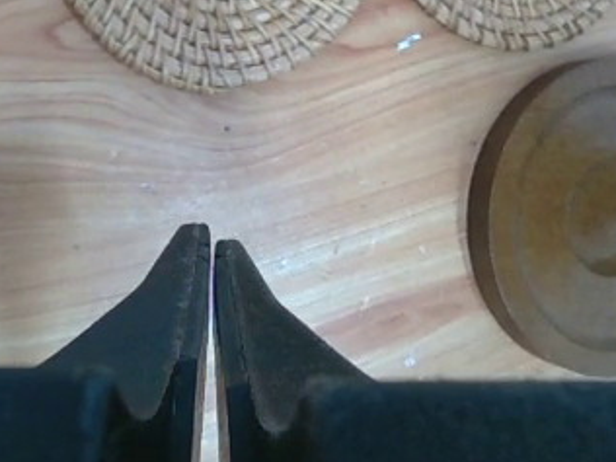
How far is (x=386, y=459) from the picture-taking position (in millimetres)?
33

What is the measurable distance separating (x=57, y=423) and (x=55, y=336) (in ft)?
0.600

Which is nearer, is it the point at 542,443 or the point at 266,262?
the point at 542,443

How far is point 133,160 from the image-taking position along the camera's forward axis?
0.209 metres

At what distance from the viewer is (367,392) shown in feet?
0.115

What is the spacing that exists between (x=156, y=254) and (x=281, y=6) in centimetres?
8.1

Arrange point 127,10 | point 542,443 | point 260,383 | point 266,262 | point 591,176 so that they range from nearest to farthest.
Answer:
point 542,443 → point 260,383 → point 127,10 → point 266,262 → point 591,176

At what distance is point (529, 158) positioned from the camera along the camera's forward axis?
0.851ft

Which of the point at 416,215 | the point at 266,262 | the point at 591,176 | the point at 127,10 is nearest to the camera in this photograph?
the point at 127,10

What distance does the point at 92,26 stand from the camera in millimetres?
197

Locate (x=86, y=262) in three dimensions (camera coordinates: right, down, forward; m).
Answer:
(-0.061, 0.009, 0.207)

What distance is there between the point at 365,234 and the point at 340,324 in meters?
0.029

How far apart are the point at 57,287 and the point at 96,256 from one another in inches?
0.53

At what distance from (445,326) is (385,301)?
25mm

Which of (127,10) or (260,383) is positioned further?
(127,10)

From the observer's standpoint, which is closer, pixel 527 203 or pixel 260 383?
pixel 260 383

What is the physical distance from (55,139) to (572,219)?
0.568 feet

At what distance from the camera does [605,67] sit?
27.0 cm

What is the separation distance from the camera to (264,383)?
0.079 metres

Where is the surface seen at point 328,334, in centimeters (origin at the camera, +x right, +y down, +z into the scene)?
(0.6, 3.2, 24.2)

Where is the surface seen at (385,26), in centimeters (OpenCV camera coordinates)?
(2.4, -6.4, 23.8)

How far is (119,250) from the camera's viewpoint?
0.211m

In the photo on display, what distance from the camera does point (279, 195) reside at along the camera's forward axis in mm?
230
